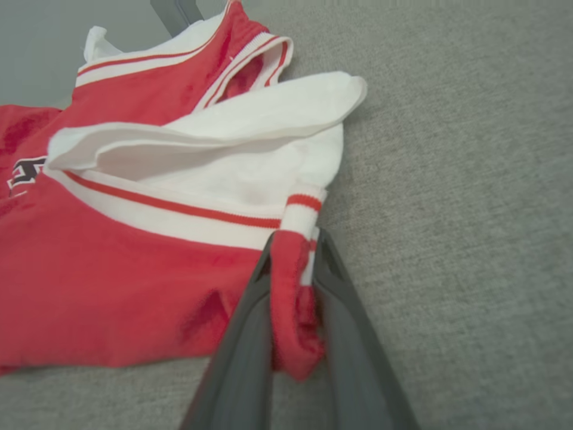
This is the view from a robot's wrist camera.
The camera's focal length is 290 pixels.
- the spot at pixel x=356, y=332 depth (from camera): 0.065 metres
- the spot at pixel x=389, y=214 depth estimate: 0.101 metres
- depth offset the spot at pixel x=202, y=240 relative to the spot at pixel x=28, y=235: -0.025 metres
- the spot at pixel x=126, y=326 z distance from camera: 0.098 metres
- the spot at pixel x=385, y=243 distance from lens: 0.096 metres
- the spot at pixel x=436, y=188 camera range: 0.100 metres
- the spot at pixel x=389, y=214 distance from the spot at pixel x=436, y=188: 0.018 metres
